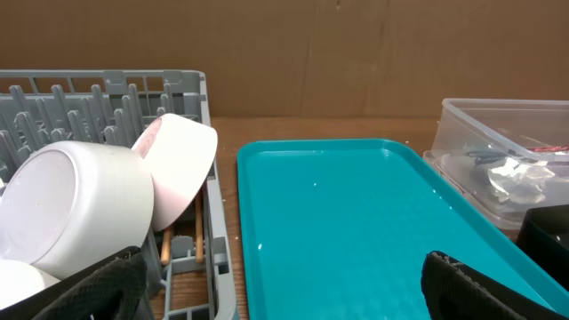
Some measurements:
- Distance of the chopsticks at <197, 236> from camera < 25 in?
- yes
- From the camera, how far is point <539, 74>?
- 26.9 in
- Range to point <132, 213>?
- 8.2 in
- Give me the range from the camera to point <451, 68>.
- 25.1 in
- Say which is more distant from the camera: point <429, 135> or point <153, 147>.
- point <429, 135>
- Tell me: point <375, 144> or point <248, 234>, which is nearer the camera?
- point <248, 234>
